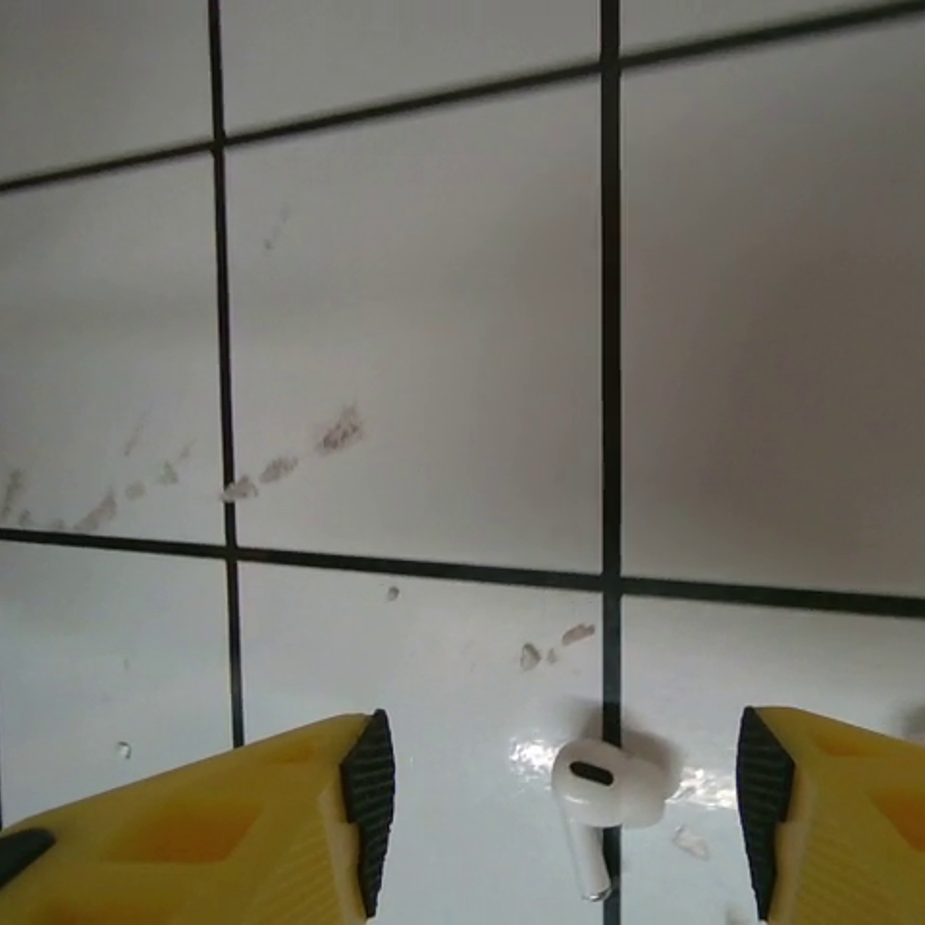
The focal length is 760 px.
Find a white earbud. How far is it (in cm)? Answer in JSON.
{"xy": [606, 789], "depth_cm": 14.2}
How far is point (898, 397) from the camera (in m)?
0.13
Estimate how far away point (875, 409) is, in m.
0.13
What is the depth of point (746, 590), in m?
0.14
